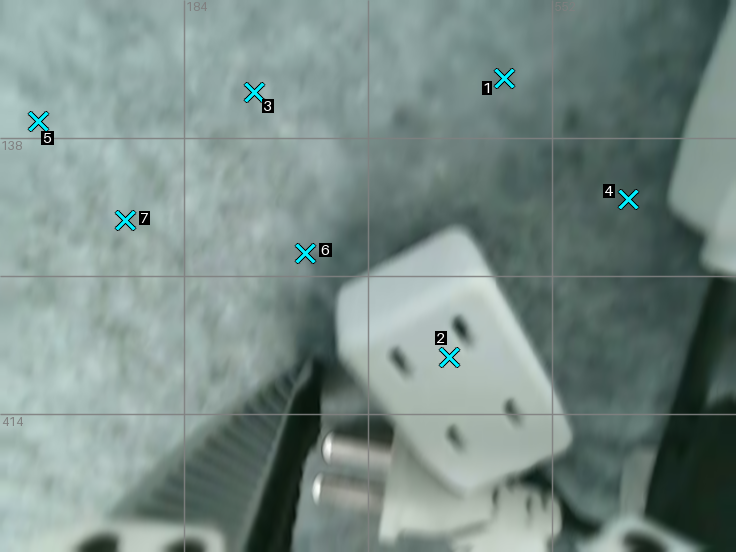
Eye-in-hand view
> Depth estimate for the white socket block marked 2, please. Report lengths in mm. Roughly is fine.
95
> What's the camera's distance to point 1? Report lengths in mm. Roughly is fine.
93
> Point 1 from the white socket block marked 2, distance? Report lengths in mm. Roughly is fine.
51
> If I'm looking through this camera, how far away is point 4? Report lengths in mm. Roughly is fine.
103
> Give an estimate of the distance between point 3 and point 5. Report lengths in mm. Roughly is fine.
45
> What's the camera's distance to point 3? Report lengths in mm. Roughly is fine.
97
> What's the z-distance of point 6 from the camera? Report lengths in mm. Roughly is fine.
115
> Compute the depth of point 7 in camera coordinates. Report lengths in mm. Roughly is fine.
114
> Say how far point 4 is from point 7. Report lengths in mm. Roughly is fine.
104
